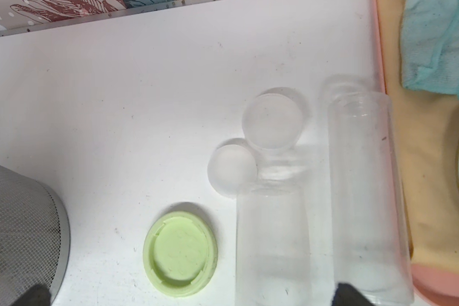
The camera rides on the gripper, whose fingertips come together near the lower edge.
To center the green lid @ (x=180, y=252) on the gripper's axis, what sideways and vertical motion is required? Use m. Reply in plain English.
Aligning the claw with the green lid @ (x=180, y=252) in the tool frame takes 0.011 m left and 0.156 m down.
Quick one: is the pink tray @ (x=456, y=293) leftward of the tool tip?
no
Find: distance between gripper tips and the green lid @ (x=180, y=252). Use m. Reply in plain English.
The separation between the fingertips and the green lid @ (x=180, y=252) measures 0.225 m.
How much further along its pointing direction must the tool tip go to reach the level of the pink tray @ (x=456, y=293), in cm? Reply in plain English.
Counting only the direction the gripper points, the pink tray @ (x=456, y=293) is ahead of the jaw tips by 9.8 cm.
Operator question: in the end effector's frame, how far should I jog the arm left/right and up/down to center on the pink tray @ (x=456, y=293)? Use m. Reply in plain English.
The sideways and vertical offset from the gripper's axis to the pink tray @ (x=456, y=293) is 0.222 m right and 0.129 m down.
